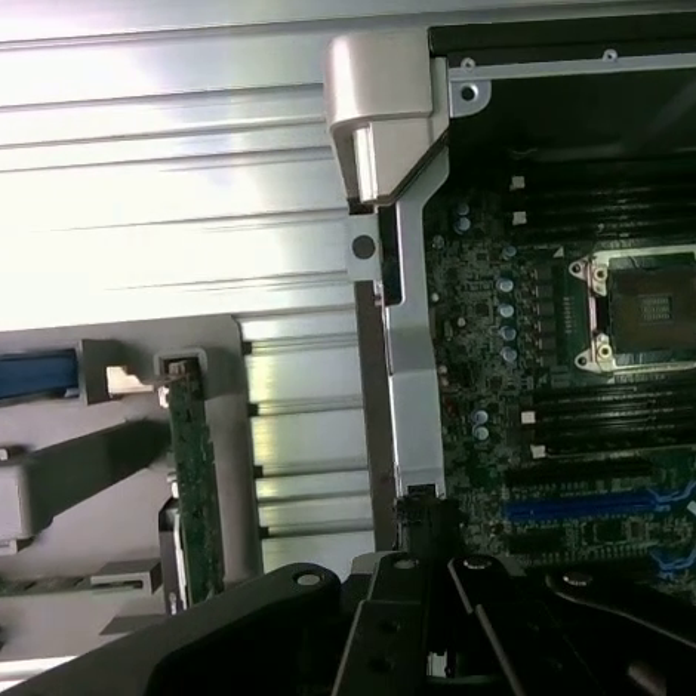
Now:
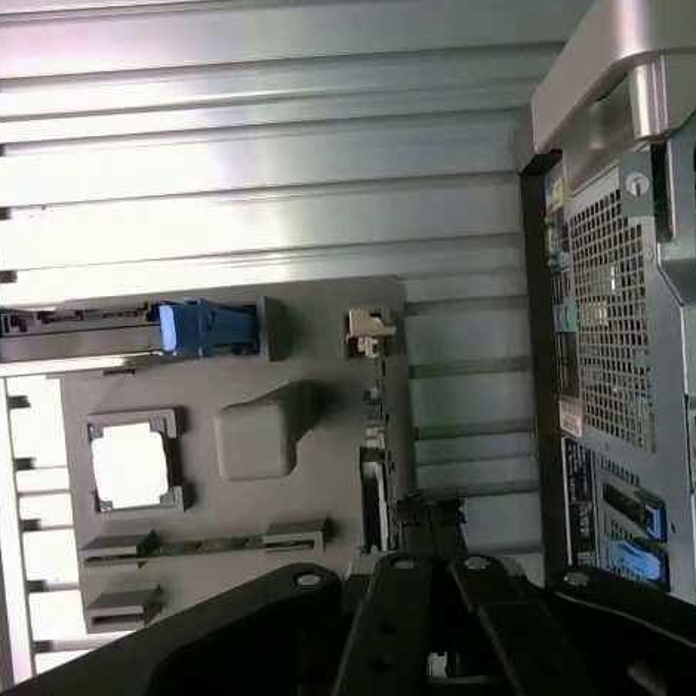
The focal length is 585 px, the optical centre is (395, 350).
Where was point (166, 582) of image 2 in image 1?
[9, 620]
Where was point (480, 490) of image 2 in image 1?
[323, 528]
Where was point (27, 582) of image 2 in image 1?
out of view
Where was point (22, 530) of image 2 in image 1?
out of view
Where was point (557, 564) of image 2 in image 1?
hidden
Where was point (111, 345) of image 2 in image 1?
out of view
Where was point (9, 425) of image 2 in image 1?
out of view
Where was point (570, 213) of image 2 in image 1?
hidden
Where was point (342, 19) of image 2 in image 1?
[178, 58]
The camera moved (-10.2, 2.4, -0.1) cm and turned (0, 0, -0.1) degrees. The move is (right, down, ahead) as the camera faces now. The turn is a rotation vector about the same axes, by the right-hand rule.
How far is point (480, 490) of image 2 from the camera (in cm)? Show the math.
Match in image 1: (323, 528)
Lens distortion: small
With the camera's turn undone = (323, 528) rotated by (0, 0, 0.1) degrees = (323, 528)
Parallax in x = 323 - 480 = -157 px
Pixels from centre = 323 - 395 = -72 px
Depth = (focal length * move right - pixels from centre * move ahead) / parallax = (585 * (-10.2) - (-72) * (-0.1)) / (-157) = (-5967 - 7.2) / (-157) = -5974.2 / (-157) = 38.1 cm
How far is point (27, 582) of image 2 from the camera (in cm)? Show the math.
Match in image 1: out of view, so can't triangulate
Depth by eye: about 37.6 cm
